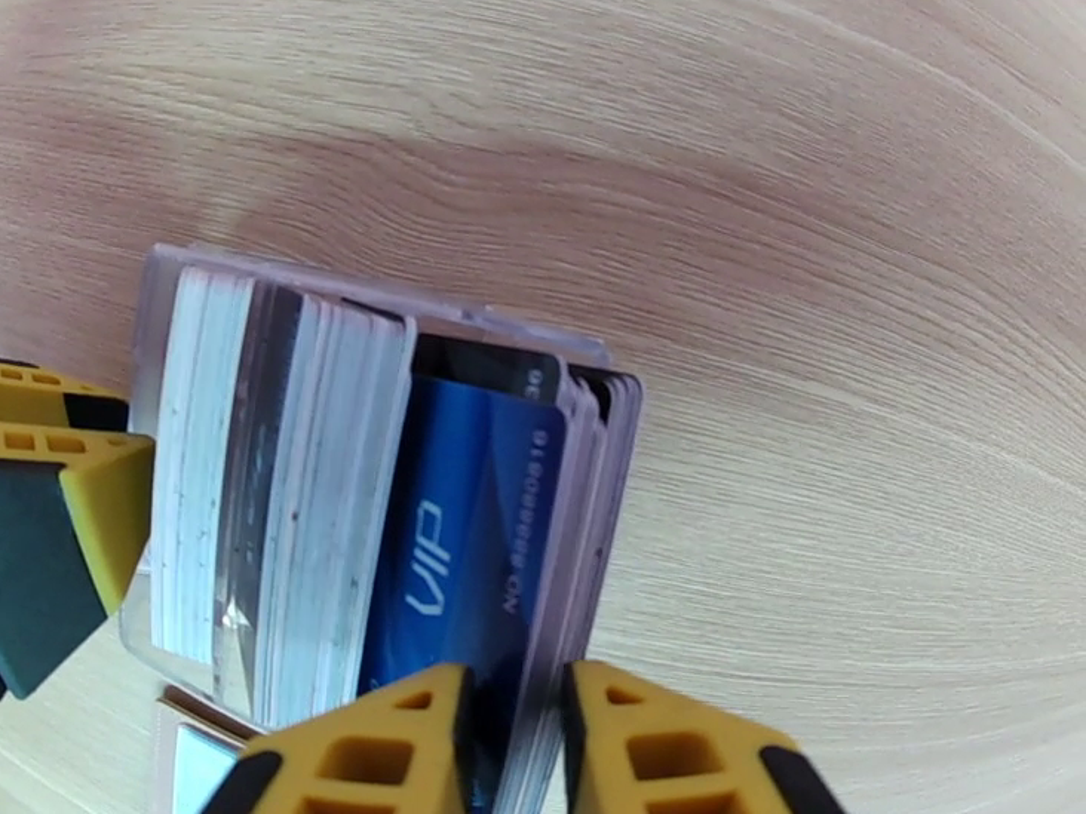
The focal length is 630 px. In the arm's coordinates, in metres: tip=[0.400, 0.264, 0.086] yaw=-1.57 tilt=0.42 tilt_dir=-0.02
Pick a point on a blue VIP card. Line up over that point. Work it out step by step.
Blue VIP card: pixel (471, 534)
Going straight down, the gripper lands at: (528, 688)
Error right in the picture ≈ -0.009 m
Error up in the picture ≈ 0.026 m
Picture right, in the arm's axes = (cos(yaw), sin(yaw)) = (cos(-1.57), sin(-1.57)) = (0.001, -1.000)
Picture up, in the arm's axes = (-sin(yaw), cos(yaw)) = (1.000, 0.001)
Move = error right × picture right + error up × picture up = -0.009 × (0.001, -1.000) + 0.026 × (1.000, 0.001) = (0.026, 0.009) m
New position = tip + move = (0.400, 0.264) + (0.026, 0.009) = (0.426, 0.273) m
Distance to move = √(0.026² + 0.009²) = 0.028 m
Already lined up (within 0.02 m)? 0.028 ≥ 0.02, so no
